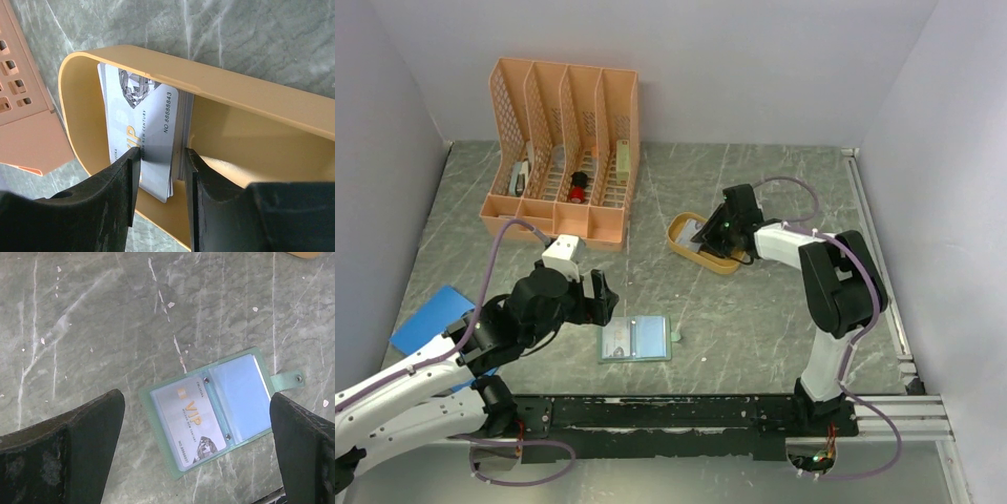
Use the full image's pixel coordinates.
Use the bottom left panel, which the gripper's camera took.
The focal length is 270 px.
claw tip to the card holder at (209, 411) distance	16.4cm
